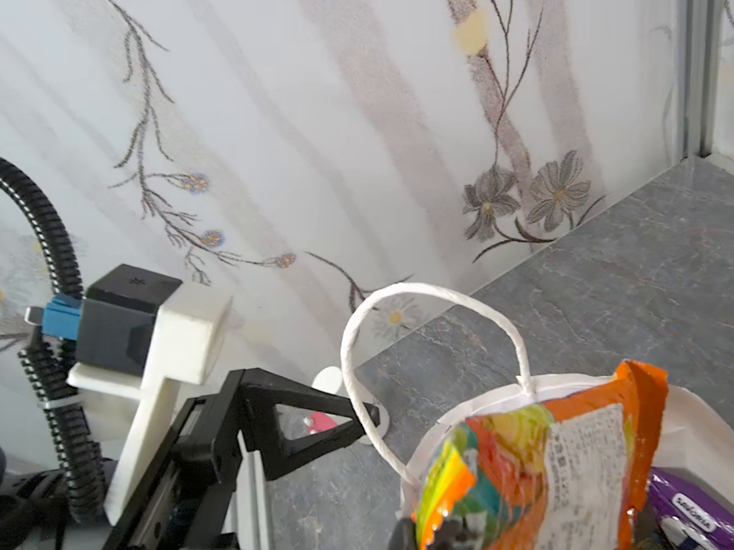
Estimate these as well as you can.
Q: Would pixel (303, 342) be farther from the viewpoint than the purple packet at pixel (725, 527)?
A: yes
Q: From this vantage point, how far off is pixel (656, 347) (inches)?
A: 17.2in
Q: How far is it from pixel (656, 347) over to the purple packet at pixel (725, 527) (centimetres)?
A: 24.5cm
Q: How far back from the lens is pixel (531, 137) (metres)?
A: 0.547m
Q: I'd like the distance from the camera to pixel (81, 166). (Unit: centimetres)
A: 45.2cm
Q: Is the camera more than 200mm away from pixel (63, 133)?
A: yes
